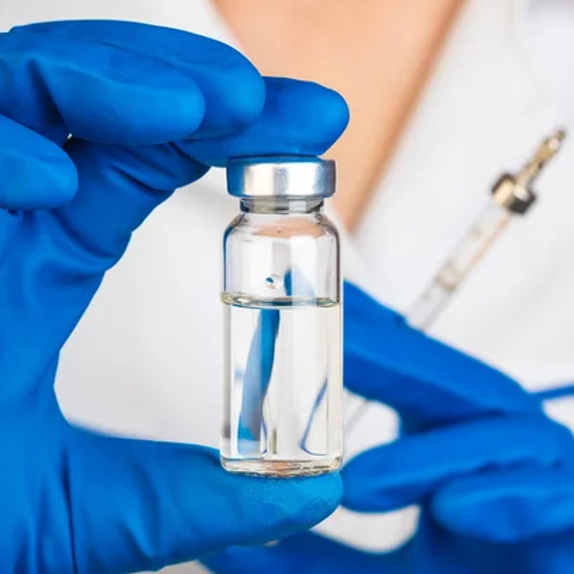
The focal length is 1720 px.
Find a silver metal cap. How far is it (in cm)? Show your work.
Location: (281, 176)
Edge pixels: (226, 176), (334, 176)
Size in pixels = 334 - 226 = 108 px
Real size ≈ 1.9 cm
Depth = focal length × real size / size in pixels = 1720 × 1.9 / 108 = 30.3 cm
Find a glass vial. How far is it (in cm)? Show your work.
Location: (281, 320)
Edge pixels: (281, 157), (281, 475)
Size in pixels = 475 - 157 = 318 px
Real size ≈ 6.1 cm
Depth = focal length × real size / size in pixels = 1720 × 6.1 / 318 = 33.0 cm
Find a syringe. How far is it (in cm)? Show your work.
Location: (475, 243)
Edge pixels: (346, 426), (560, 130)
Size in pixels = √((560 - 346)² + (426 - 130)²) = 365 px
Real size ≈ 8.4 cm
Depth = focal length × real size / size in pixels = 1720 × 8.4 / 365 = 39.6 cm
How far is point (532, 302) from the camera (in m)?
0.410
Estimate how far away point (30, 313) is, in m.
0.323
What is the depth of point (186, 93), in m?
0.302
